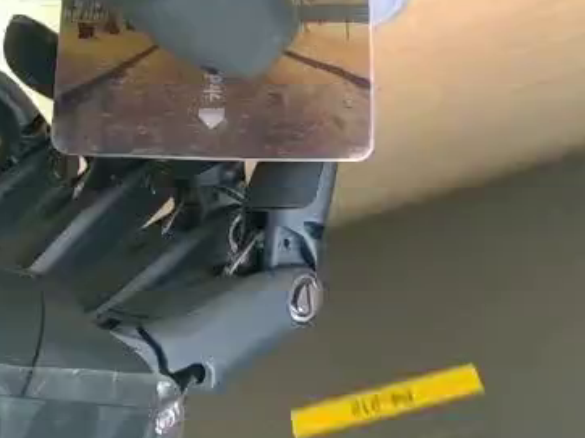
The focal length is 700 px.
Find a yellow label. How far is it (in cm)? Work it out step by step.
Position in the image: (438, 387)
Edge pixels: (292, 426), (479, 378)
Apparent size = √((479 − 292)² + (426 − 378)²) = 193 px
True size ≈ 7.3 cm
Depth = focal length × true size / apparent size = 700 × 7.3 / 193 = 26.5 cm
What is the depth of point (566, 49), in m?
0.29
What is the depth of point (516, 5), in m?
0.26
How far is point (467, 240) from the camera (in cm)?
32.0
